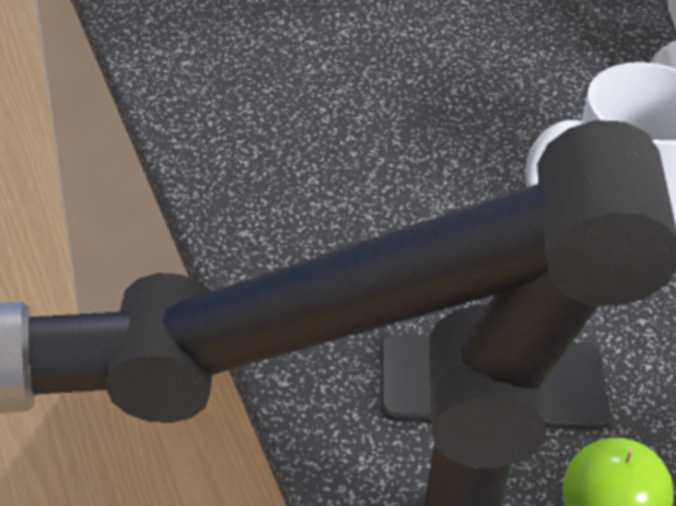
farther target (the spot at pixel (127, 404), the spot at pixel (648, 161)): spot at pixel (127, 404)
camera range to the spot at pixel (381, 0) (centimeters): 119.8
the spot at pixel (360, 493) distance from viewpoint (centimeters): 81.6
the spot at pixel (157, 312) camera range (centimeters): 69.7
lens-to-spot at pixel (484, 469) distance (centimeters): 67.3
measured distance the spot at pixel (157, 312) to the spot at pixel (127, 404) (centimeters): 5.2
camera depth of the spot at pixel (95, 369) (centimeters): 69.0
